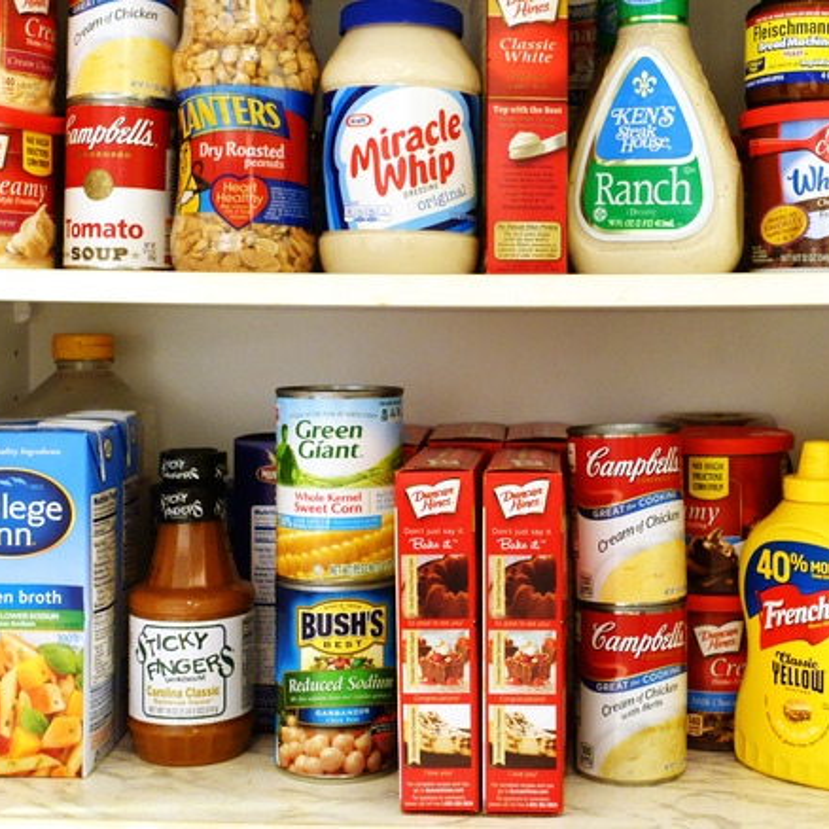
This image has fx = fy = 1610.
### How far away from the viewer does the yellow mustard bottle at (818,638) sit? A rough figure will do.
87 centimetres.

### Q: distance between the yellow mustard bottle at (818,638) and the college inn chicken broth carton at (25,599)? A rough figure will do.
43 centimetres.

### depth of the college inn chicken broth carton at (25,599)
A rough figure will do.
87 centimetres.

